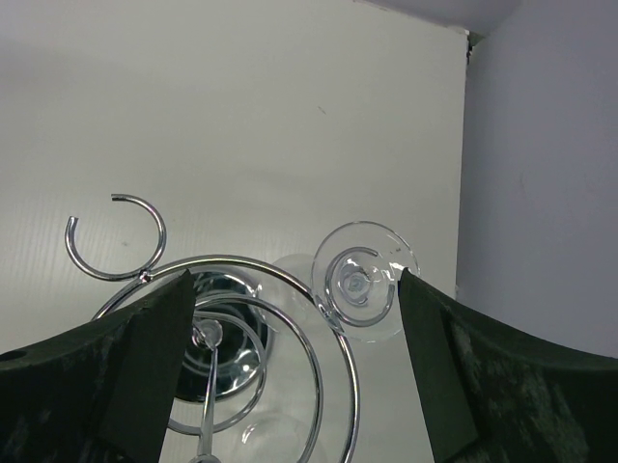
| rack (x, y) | <117, 236> |
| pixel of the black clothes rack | Not in the image. |
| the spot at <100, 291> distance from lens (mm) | 395 |
